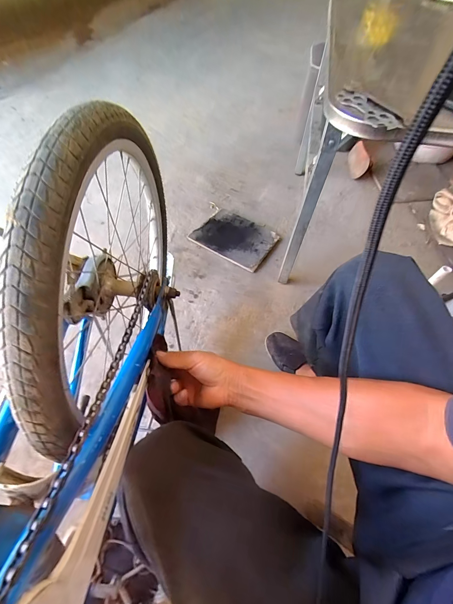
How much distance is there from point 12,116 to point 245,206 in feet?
5.17

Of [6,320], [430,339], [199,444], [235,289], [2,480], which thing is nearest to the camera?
[6,320]

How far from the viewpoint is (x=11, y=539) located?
0.765 feet

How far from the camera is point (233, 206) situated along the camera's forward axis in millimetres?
1149

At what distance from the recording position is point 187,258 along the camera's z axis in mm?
1005

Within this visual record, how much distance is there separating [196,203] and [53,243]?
3.281 feet

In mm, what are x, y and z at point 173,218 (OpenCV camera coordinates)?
(-214, -335, 1130)

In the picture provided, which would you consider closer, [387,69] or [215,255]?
[387,69]

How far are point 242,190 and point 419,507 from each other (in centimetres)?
118.5

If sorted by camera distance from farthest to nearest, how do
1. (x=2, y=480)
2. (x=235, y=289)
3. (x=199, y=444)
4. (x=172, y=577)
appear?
(x=235, y=289) > (x=199, y=444) > (x=172, y=577) > (x=2, y=480)

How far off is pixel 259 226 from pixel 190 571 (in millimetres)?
980

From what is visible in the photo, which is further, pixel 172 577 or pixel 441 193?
pixel 441 193

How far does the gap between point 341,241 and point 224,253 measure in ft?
1.50

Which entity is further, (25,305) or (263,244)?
(263,244)

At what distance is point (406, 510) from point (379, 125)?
20.43 inches

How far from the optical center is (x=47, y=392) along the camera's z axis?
0.773 ft

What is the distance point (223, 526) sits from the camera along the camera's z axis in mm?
294

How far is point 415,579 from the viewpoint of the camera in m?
0.26

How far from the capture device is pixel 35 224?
0.21 m

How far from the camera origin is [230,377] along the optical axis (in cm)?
38.7

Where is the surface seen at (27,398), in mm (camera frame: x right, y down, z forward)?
(-162, 78, 227)

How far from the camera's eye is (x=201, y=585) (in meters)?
0.27

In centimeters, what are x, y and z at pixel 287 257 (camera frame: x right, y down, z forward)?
(18.3, -13.5, 84.4)
